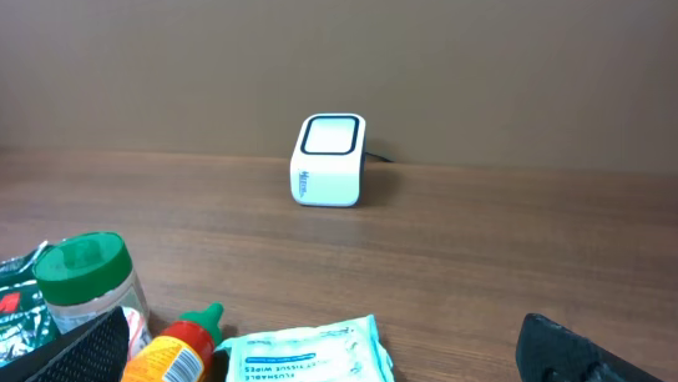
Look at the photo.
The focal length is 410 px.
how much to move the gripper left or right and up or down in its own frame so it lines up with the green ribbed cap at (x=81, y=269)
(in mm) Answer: 180 to the left / 109 down
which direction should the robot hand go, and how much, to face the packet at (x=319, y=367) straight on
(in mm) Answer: 3 to the left / 155 down
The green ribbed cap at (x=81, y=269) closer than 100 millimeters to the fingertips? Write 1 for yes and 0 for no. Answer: 0
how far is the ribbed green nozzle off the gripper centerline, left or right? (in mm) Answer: 91 to the left
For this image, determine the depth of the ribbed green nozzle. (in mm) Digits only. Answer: 312
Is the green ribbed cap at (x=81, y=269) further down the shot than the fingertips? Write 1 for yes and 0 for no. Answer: 0
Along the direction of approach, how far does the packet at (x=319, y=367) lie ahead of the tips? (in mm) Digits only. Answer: 125
